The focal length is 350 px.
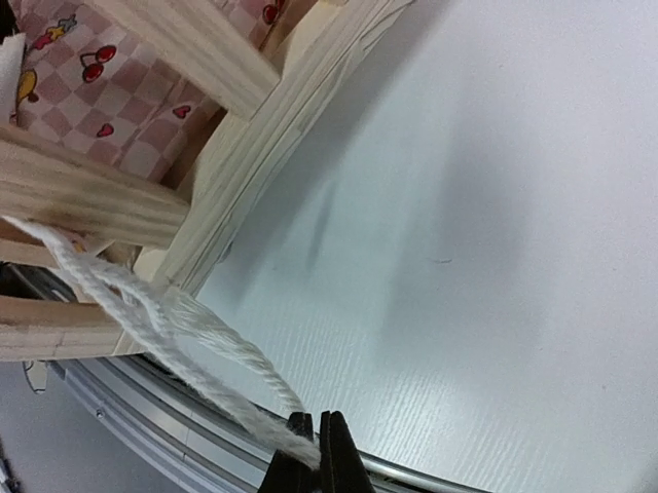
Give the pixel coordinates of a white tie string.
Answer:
(186,328)

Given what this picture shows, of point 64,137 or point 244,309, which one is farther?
point 244,309

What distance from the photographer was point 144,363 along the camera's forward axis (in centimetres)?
30.5

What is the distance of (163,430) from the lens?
0.278 meters

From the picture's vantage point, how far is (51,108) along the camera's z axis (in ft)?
0.418

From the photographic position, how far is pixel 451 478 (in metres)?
0.203

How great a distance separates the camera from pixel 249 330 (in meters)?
0.272

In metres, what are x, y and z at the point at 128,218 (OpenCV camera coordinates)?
(-0.077, -0.012, 0.126)

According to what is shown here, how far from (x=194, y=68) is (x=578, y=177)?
0.245m

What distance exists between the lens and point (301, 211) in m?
0.270

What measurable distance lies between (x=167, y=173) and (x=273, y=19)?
0.101 m

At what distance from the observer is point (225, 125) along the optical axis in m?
0.153

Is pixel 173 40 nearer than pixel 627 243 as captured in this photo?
Yes

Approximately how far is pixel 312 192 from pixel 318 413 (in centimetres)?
16.8

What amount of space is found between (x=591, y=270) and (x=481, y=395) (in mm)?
114

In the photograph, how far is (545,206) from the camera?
20.8 cm

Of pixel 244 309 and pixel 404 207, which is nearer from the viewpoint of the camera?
pixel 404 207

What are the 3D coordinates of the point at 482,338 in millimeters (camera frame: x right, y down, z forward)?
(107, 61, 213)
